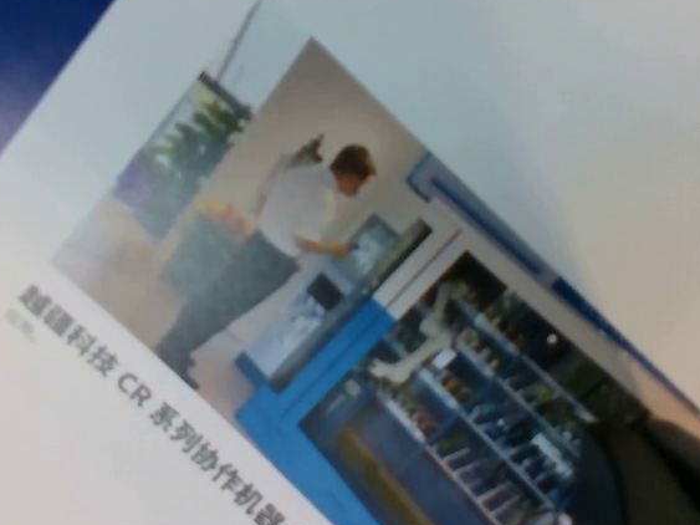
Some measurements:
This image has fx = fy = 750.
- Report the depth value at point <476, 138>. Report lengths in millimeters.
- about 125 millimeters
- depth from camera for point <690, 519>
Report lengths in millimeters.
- about 87 millimeters
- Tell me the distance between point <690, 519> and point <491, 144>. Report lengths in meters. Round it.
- about 0.06 meters
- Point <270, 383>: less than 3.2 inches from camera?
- no
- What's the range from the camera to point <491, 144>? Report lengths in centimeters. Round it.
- about 12 centimeters
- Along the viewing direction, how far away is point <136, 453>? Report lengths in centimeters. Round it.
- about 13 centimeters
